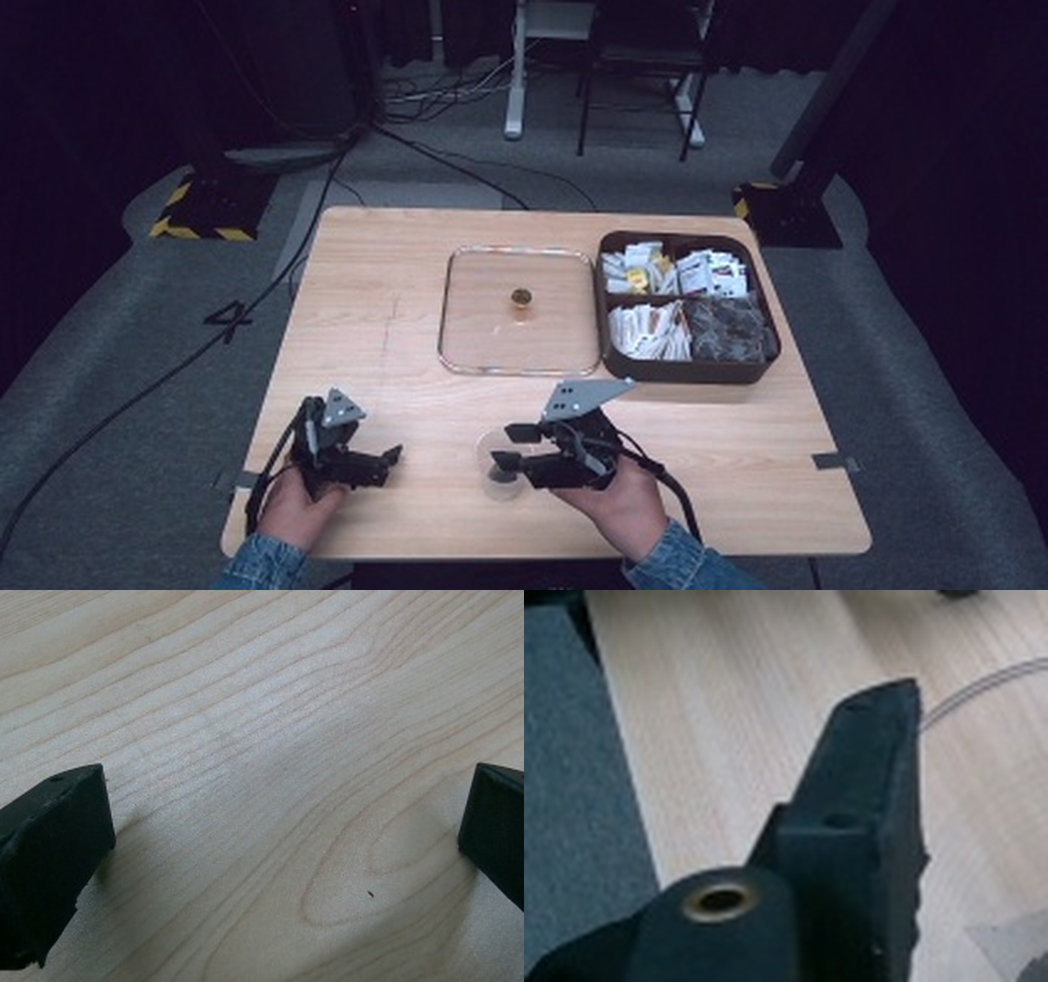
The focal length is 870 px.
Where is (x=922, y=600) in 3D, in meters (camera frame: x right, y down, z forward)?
(0.044, -0.060, 0.276)

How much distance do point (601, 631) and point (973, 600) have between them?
13.4 cm

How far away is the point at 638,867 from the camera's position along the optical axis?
3.629ft

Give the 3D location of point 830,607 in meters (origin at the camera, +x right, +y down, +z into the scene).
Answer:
(0.015, -0.059, 0.289)

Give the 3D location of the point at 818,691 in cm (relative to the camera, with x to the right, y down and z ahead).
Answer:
(1.0, -2.9, 27.2)

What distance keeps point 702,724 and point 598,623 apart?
0.072 m

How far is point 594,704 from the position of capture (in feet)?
4.208

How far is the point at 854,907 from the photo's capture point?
0.247 ft

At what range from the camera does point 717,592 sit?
313mm

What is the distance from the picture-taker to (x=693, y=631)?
1.005 ft

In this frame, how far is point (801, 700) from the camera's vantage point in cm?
27.3

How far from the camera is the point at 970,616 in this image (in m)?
0.265

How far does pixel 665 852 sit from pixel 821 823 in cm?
19.1

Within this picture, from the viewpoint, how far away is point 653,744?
11.26 inches

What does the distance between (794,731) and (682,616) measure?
0.240 ft

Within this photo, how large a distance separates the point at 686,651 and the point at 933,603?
0.086m

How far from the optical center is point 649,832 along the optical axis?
26.8 cm

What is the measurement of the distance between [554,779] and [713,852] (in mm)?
1015
